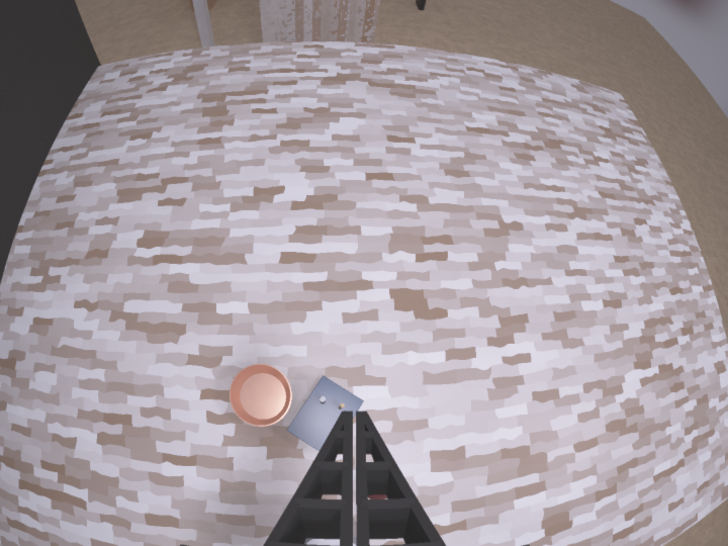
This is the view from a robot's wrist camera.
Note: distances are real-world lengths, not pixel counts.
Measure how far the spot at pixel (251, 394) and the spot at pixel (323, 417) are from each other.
94 millimetres
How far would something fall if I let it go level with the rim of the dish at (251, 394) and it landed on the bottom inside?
19 millimetres
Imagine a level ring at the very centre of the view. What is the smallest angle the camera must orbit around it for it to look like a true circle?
24 deg
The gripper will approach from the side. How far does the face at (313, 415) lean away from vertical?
90 deg
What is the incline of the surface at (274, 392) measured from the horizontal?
0 deg
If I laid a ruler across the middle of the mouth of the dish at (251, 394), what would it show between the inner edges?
71 millimetres
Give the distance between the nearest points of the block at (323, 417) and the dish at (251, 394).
11 millimetres
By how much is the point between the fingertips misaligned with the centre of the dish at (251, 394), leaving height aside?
91 millimetres
